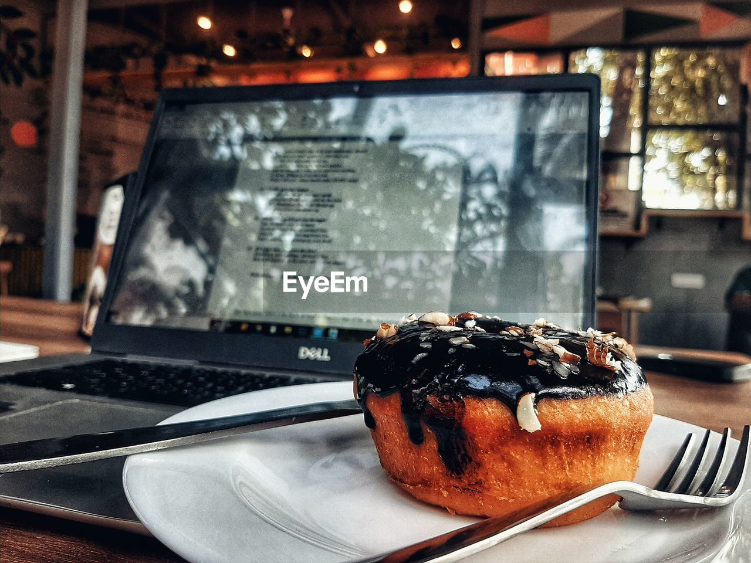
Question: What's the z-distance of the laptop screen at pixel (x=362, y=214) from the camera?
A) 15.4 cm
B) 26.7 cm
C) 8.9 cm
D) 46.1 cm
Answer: D)

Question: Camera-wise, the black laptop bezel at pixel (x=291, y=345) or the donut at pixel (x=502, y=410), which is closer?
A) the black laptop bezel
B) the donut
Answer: B)

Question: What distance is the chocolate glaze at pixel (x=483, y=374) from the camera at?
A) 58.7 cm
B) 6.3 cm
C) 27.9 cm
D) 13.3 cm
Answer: C)

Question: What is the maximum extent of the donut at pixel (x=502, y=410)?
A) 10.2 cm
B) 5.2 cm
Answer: A)

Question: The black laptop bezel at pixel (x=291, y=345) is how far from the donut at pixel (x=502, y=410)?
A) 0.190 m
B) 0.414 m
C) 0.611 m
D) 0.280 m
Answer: A)

